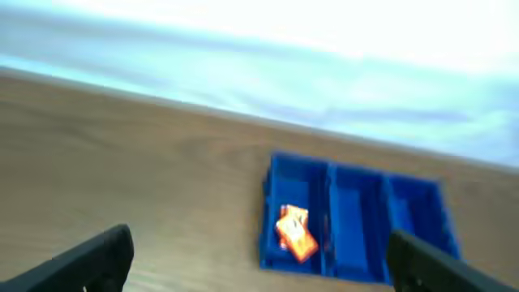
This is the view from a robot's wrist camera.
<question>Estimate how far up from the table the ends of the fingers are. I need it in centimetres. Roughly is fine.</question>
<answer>I'd estimate 32 centimetres.</answer>
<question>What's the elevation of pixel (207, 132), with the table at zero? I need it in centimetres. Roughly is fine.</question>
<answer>Its height is 0 centimetres.</answer>
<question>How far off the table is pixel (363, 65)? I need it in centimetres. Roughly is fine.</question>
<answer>It's 19 centimetres up.</answer>
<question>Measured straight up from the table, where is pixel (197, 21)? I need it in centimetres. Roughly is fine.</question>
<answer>Its height is 19 centimetres.</answer>
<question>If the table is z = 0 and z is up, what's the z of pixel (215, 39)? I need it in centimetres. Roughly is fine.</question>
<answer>Its height is 17 centimetres.</answer>
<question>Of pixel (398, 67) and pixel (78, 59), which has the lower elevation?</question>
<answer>It's pixel (78, 59).</answer>
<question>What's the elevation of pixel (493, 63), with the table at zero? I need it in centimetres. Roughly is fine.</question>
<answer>Its height is 24 centimetres.</answer>
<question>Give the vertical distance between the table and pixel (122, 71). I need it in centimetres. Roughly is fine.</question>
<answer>It's 6 centimetres up.</answer>
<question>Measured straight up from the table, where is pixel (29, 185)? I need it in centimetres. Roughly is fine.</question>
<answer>It's 0 centimetres up.</answer>
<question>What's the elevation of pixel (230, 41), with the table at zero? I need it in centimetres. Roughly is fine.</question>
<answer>Its height is 17 centimetres.</answer>
